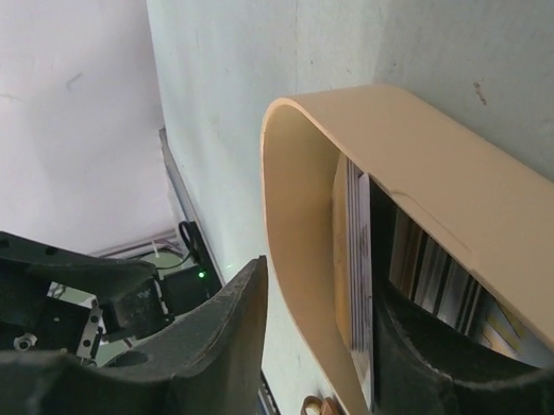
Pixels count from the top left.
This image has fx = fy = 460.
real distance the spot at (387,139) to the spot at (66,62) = 68 cm
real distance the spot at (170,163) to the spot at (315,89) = 63 cm
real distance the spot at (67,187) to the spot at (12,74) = 23 cm
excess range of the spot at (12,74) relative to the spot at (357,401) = 51 cm
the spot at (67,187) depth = 84 cm
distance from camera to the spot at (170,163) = 81 cm
